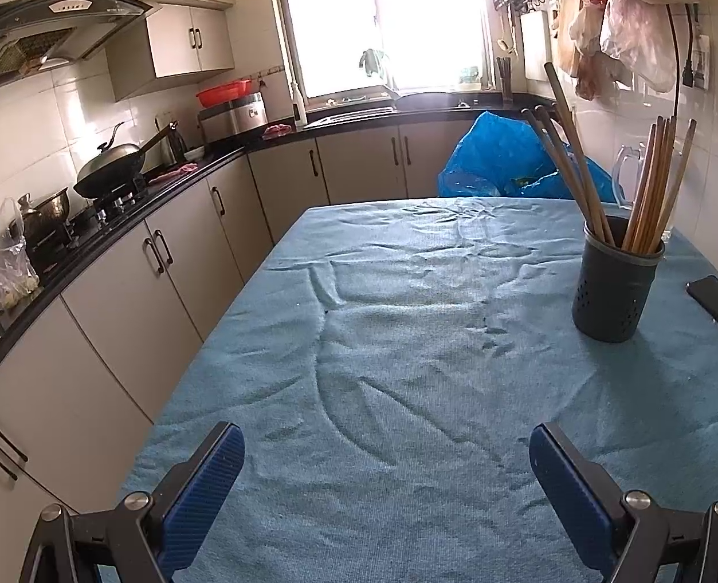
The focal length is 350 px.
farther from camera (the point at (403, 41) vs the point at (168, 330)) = The point at (403, 41)
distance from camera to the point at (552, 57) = 1.09 m
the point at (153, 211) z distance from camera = 0.99 m
